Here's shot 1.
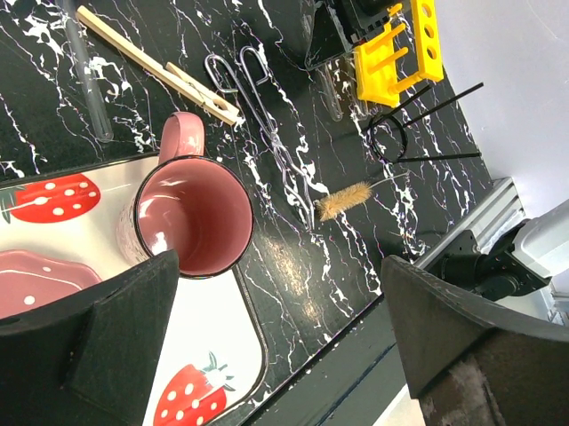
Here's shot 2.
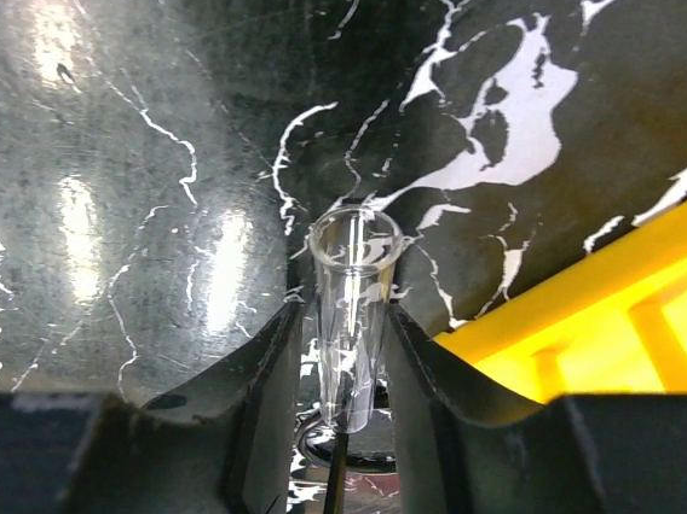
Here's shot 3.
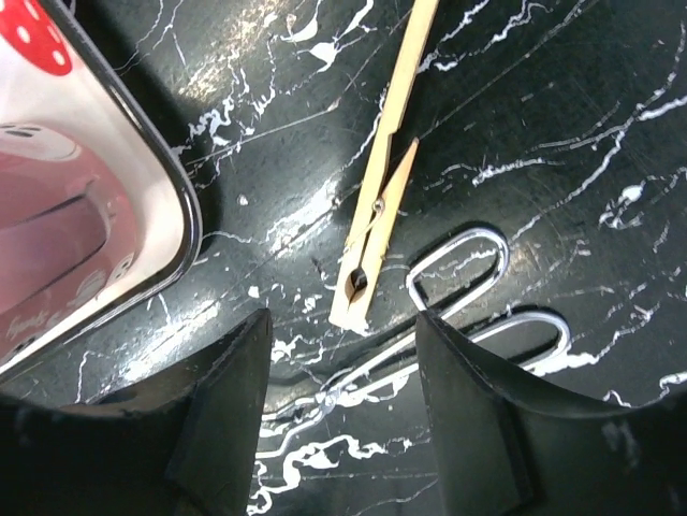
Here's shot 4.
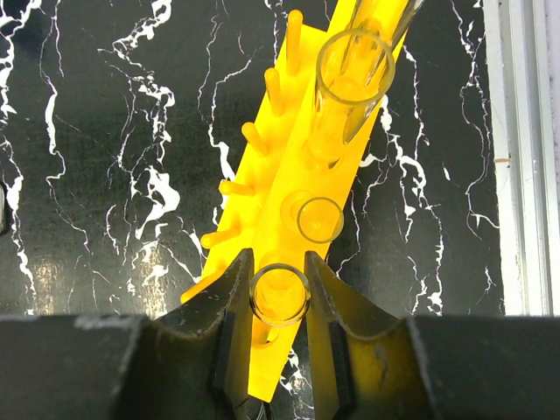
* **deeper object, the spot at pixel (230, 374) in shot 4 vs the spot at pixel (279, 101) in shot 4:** The spot at pixel (279, 101) in shot 4
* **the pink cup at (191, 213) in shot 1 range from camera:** 342 mm
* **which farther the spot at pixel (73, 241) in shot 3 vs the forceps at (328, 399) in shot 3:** The forceps at (328, 399) in shot 3
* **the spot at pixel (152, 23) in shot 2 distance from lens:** 86 mm
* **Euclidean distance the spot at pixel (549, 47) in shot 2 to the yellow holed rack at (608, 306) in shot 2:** 71 mm
